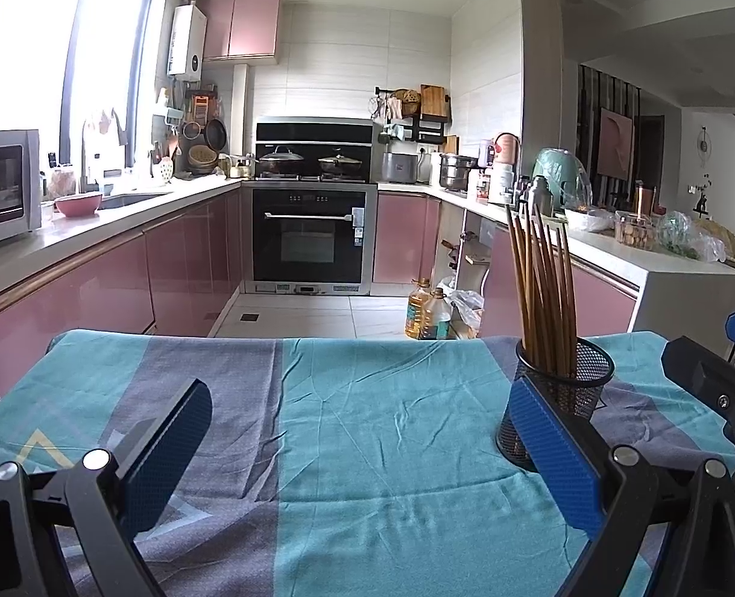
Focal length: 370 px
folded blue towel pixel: Folded blue towel not found.
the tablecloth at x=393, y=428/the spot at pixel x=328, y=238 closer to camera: tablecloth at x=393, y=428
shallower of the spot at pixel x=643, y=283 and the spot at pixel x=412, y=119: spot at pixel x=643, y=283
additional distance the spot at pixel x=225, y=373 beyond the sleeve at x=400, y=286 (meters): Not found.
